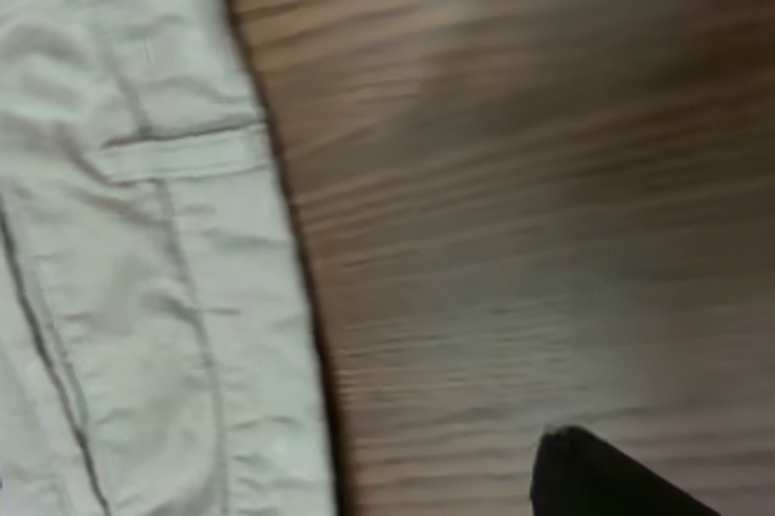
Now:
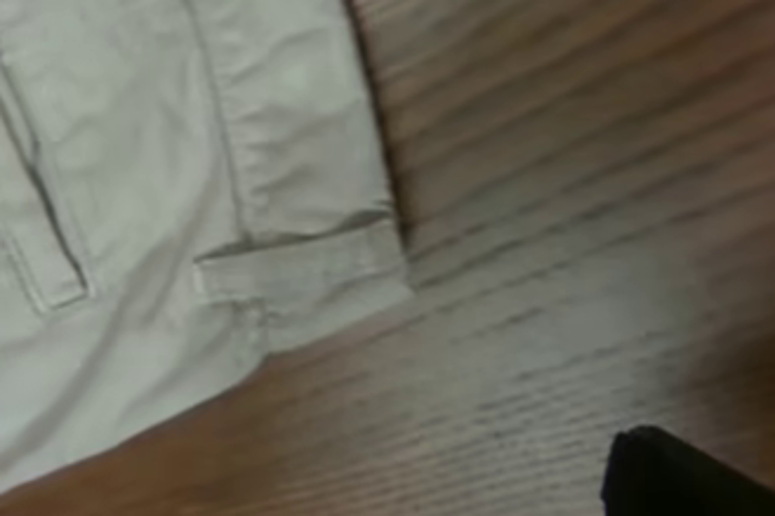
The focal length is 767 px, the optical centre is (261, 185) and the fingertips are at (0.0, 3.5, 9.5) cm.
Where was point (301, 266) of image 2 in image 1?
out of view
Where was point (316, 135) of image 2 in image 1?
[288, 489]
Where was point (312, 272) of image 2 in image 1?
out of view
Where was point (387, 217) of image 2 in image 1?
out of view
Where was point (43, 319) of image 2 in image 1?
out of view
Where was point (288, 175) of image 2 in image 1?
[264, 509]
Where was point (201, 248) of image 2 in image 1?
out of view
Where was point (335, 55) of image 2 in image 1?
[311, 444]
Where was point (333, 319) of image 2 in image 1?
out of view
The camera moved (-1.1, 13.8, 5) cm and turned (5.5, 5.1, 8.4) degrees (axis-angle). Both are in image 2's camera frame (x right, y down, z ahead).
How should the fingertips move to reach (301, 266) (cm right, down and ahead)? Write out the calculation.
In image 1: out of view, so can't triangulate
Estimated depth ≈ 19.3 cm
Right of the camera = (x - centre x) × depth / focal length = (301 - 261) × 19.3 / 767 = 1.0 cm
Down from the camera = (y - centre y) × depth / focal length = (266 - 185) × 19.3 / 767 = 2.0 cm
From the fingertips = (right, down, depth) - fingertips = (1.0, 2.0, 19.3) - (0.0, 3.5, 9.5) = (1.0, -1.5, 9.8) cm
If I closed now, would that point be between the fingertips? no
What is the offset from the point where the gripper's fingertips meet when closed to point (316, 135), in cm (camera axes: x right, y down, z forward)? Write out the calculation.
In image 1: (288, 489)
Lens distortion: small
Corrected for the turn = (288, 489) rotated by (-5.5, -5.1, -8.4) degrees = (271, 574)
Parallax in y = 574 - 135 = 439 px
Pixels from centre = 574 - 185 = 389 px
Depth = (focal length × move down - pixels from centre × move ahead) / parallax = (767 × 13.8 - 389 × 5) / 439 = (10584.6 - 1945) / 439 = 8639.6 / 439 = 19.7 cm
Right of the camera = (x - centre x) × depth / focal length = (316 - 261) × 19.7 / 767 = 1.4 cm
Down from the camera = (y - centre y) × depth / focal length = (135 - 185) × 19.7 / 767 = -1.3 cm
From the fingertips = (right, down, depth) - fingertips = (1.4, -1.3, 19.7) - (0.0, 3.5, 9.5) = (1.4, -4.8, 10.2) cm
If I closed now, would that point be between the fingertips? no
